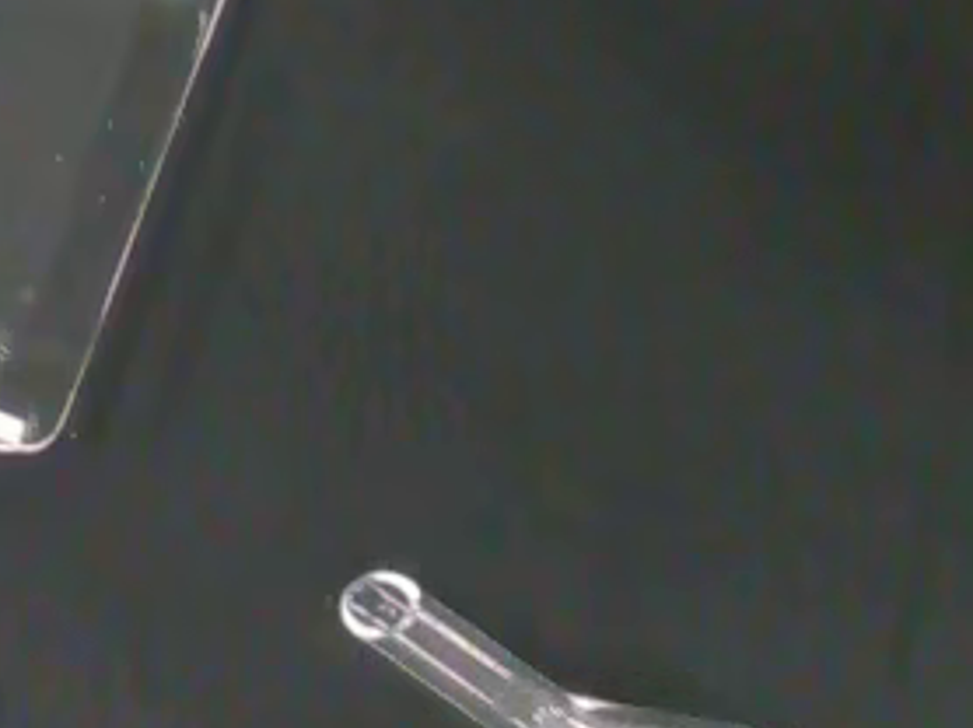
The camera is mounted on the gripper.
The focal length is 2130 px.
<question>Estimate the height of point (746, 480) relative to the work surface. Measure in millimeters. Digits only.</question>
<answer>0</answer>
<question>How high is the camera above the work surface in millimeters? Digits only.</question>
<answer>319</answer>
